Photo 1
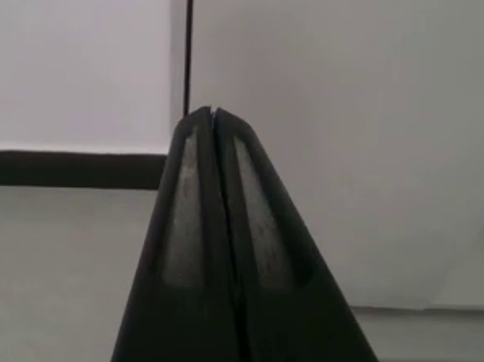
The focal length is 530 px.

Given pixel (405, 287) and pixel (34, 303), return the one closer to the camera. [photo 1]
Pixel (405, 287)

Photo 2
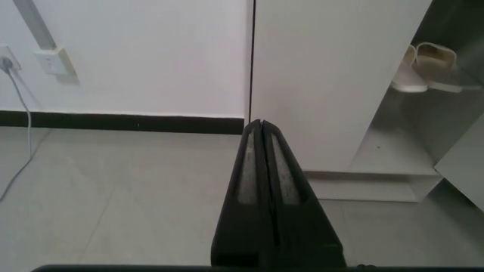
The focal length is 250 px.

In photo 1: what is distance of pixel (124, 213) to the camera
82 centimeters

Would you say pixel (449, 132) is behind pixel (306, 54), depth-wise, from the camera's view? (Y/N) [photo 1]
Y

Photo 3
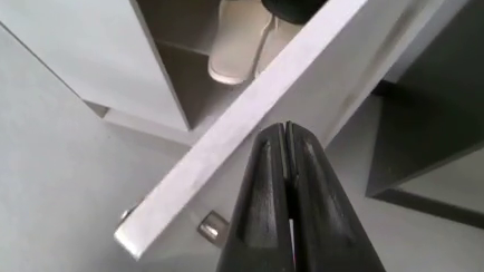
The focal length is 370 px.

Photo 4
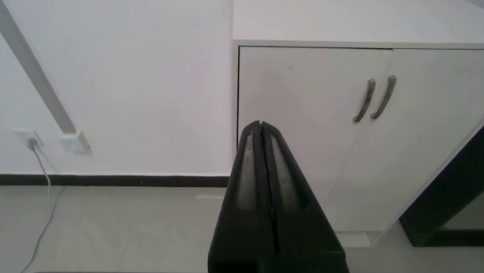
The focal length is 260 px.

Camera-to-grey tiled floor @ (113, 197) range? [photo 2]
78 centimeters

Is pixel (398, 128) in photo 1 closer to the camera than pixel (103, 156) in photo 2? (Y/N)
Y

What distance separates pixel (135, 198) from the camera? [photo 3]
98 centimeters

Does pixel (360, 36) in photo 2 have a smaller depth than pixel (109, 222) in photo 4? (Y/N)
Y

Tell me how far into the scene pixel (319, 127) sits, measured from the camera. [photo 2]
56 centimeters

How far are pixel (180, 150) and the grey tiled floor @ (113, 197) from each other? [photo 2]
26 centimeters

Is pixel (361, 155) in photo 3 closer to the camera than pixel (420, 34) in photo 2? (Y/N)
N

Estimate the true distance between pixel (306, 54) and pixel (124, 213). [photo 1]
54 centimeters

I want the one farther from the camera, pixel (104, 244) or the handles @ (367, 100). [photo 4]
Pixel (104, 244)

